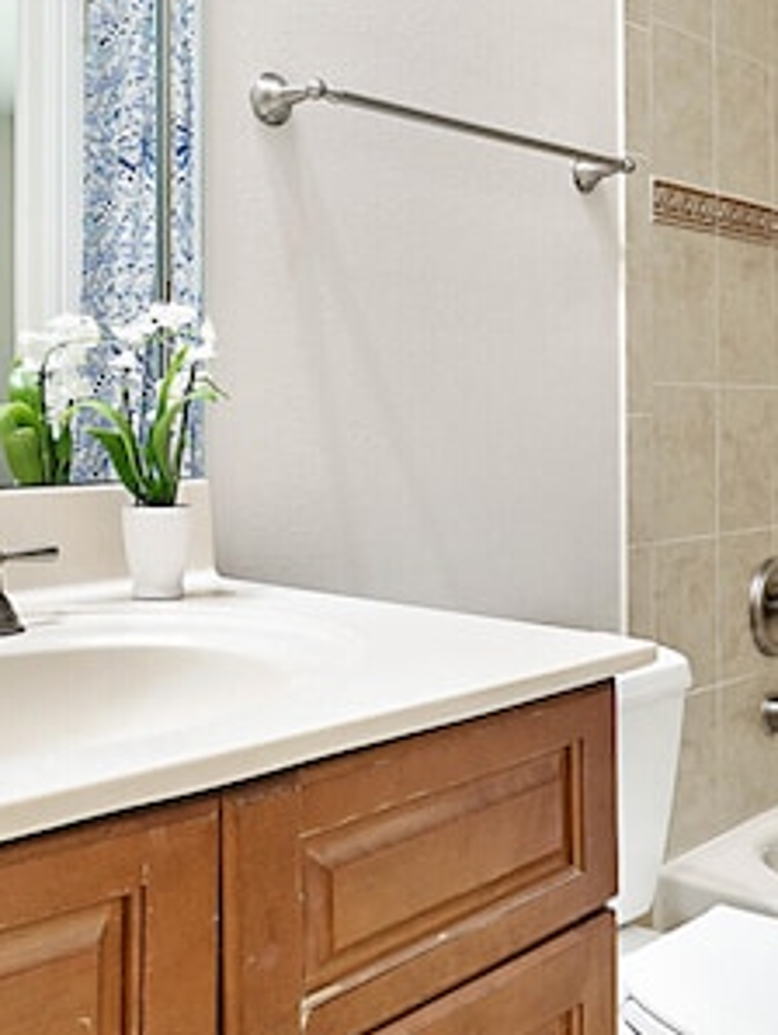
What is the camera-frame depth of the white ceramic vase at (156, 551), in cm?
118.5
